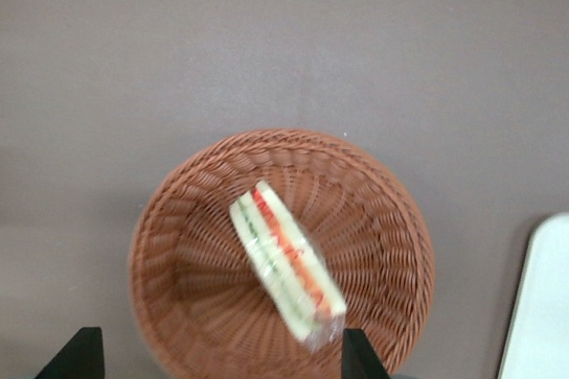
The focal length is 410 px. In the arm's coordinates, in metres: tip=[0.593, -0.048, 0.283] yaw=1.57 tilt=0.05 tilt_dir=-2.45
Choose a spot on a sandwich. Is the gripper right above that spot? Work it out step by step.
Sandwich: at (287, 264)
Going straight down, the gripper lands at: (249, 233)
Error right in the image ≈ 0.033 m
Error up in the image ≈ -0.021 m
Image right, in the arm's axes = (cos(yaw), sin(yaw)) = (cos(1.57), sin(1.57)) = (0.001, 1.000)
Image up, in the arm's axes = (-sin(yaw), cos(yaw)) = (-1.000, 0.001)
Move = error right × image right + error up × image up = 0.033 × (0.001, 1.000) + (-0.021) × (-1.000, 0.001) = (0.021, 0.033) m
Goal = tip + move = (0.593, -0.048) + (0.021, 0.033) = (0.614, -0.015) m
Length of the move = √(0.021² + 0.033²) = 0.039 m
Lined up (within 0.02 m)? 0.039 ≥ 0.02, so no
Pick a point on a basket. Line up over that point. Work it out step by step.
Basket: at (186, 262)
Going straight down, the gripper lands at: (249, 233)
Error right in the image ≈ -0.070 m
Error up in the image ≈ -0.042 m
Image right, in the arm's axes = (cos(yaw), sin(yaw)) = (cos(1.57), sin(1.57)) = (0.001, 1.000)
Image up, in the arm's axes = (-sin(yaw), cos(yaw)) = (-1.000, 0.001)
Move = error right × image right + error up × image up = -0.070 × (0.001, 1.000) + (-0.042) × (-1.000, 0.001) = (0.042, -0.070) m
Goal = tip + move = (0.593, -0.048) + (0.042, -0.070) = (0.635, -0.118) m
Length of the move = √(0.042² + (-0.070)²) = 0.082 m
Lined up to begin with (within 0.02 m)? 0.082 ≥ 0.02, so no
